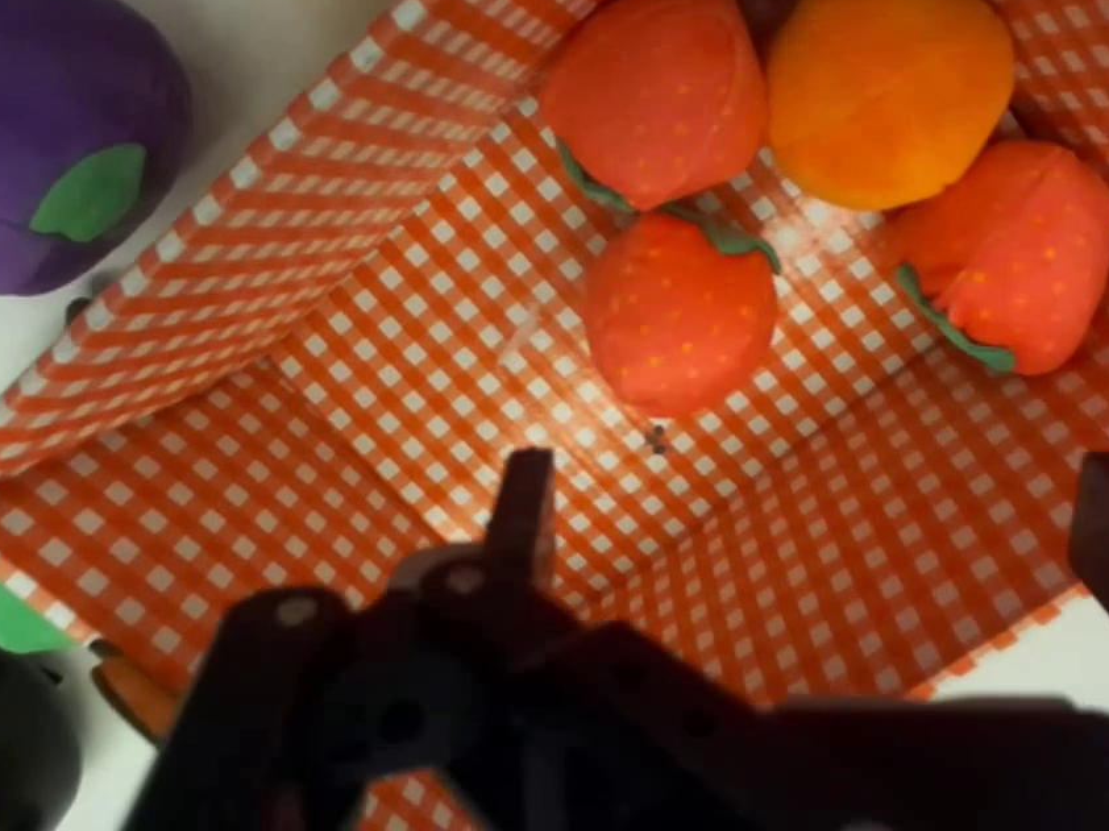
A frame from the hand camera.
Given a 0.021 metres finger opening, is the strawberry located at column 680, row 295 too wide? yes
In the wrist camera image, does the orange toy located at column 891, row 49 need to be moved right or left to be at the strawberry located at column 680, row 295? left
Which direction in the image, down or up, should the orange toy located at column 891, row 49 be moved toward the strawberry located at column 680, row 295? down
